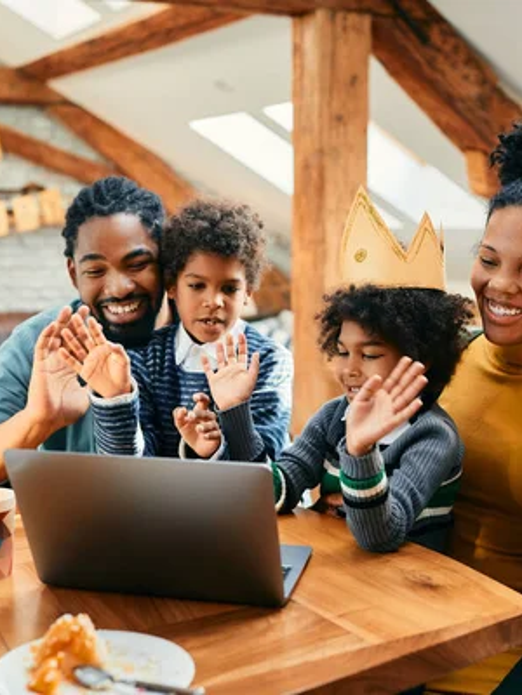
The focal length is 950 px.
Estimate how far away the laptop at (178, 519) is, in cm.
116.6
